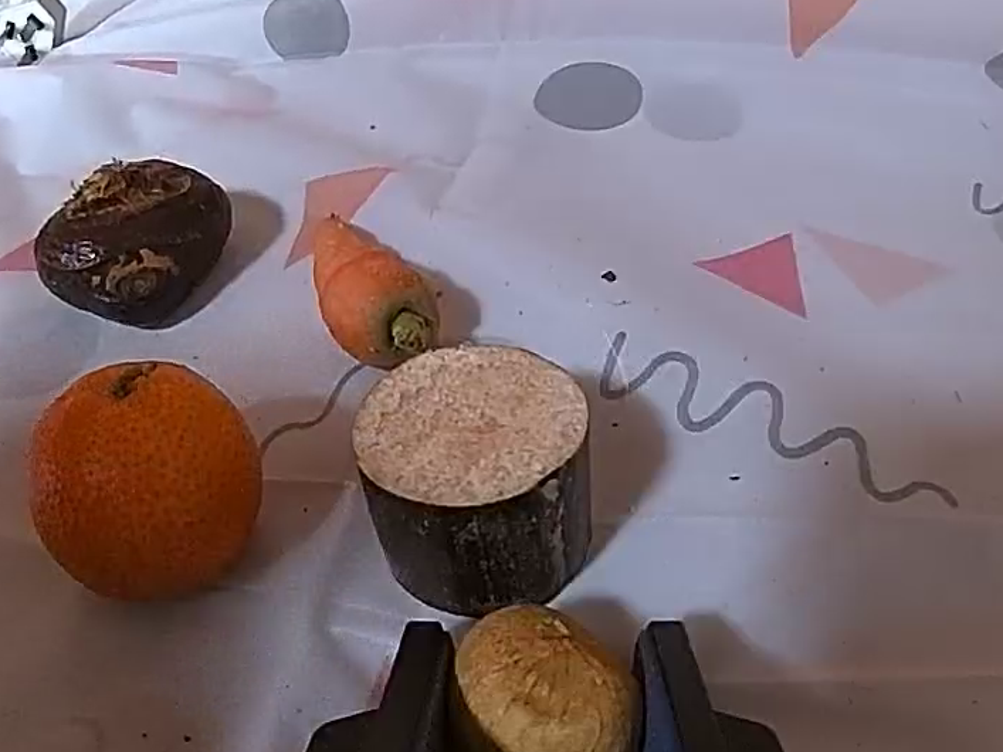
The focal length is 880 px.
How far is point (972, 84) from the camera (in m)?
0.229
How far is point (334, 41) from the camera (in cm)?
26.0
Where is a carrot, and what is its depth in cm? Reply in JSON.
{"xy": [383, 312], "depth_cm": 16.0}
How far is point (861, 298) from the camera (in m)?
0.177
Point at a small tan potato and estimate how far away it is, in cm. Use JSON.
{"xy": [541, 703], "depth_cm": 10.2}
